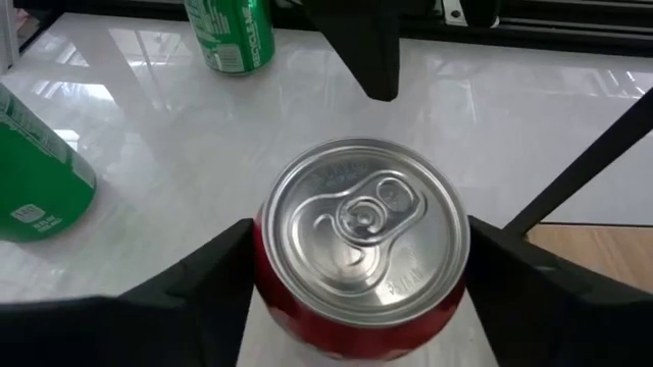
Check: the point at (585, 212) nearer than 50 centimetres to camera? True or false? True.
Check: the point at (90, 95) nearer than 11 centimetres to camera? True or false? False.
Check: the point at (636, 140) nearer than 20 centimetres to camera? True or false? True.
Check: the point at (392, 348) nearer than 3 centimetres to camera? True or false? False.
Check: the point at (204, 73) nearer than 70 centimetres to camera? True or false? True.
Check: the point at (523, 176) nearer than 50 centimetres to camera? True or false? True.
